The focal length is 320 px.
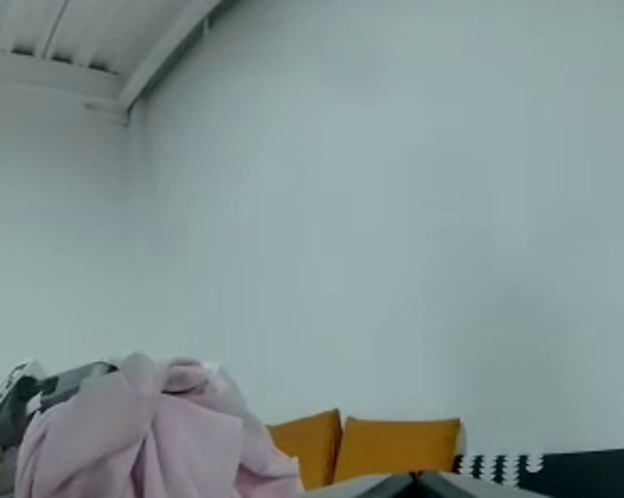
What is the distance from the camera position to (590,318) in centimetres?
66.6

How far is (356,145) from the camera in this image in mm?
1231

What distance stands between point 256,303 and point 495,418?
3.709ft

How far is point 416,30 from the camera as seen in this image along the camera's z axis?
111.0 cm

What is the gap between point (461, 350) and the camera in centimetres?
91.7

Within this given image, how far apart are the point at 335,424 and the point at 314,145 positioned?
1.135 meters

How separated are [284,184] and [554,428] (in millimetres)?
1398

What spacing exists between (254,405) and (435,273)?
1131 mm

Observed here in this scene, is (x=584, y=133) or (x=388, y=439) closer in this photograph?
(x=584, y=133)

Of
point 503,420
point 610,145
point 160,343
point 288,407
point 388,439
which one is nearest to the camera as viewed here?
point 610,145

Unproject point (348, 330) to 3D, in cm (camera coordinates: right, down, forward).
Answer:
(12.9, 30.8, 120.1)

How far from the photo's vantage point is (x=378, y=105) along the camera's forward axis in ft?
3.895

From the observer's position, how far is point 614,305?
62.4 centimetres

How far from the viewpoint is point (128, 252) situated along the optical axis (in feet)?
7.617

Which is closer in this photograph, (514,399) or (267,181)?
(514,399)

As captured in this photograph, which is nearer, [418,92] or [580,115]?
[580,115]

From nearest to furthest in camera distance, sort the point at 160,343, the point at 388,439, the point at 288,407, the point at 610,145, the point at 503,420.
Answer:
the point at 610,145 → the point at 503,420 → the point at 388,439 → the point at 288,407 → the point at 160,343

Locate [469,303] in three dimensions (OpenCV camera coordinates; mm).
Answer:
(487, 160, 914)

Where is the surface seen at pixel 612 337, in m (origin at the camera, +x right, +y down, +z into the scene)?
(0.827, 0.215, 0.615)

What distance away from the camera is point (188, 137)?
6.549 ft

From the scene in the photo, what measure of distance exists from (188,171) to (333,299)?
1.247m

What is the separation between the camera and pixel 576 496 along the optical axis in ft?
1.725

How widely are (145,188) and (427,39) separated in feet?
6.553
